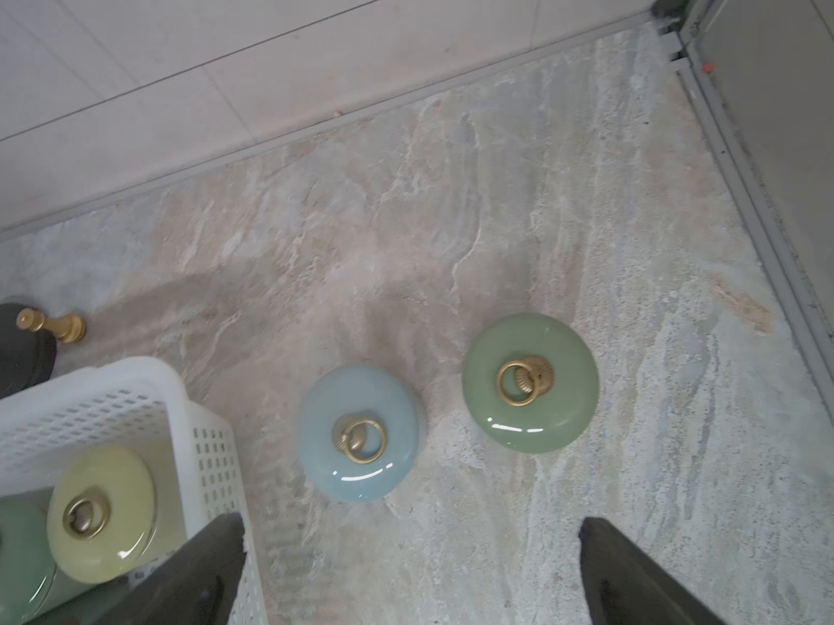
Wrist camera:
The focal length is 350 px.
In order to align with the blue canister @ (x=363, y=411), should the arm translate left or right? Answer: left
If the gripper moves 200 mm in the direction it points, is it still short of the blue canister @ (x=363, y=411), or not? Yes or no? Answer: no
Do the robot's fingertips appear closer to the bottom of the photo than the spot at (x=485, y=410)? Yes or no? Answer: yes
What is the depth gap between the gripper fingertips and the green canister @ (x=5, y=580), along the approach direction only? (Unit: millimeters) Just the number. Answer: 74
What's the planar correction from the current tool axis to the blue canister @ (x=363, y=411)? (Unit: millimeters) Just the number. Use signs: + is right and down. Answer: (-31, 53)
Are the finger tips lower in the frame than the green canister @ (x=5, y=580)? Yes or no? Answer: no
